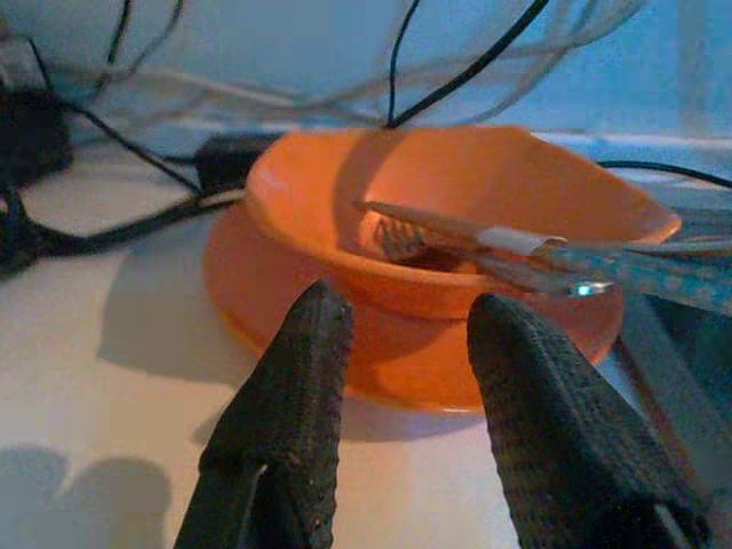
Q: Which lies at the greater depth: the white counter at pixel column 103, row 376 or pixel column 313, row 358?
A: white counter at pixel column 103, row 376
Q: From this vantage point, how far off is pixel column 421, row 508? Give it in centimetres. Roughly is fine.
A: 14
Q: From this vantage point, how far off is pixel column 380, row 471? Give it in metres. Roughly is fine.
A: 0.15
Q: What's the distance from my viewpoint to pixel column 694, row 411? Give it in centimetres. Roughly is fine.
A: 19
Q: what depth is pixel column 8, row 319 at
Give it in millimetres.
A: 215
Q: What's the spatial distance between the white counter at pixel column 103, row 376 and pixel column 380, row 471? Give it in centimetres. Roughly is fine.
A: 12
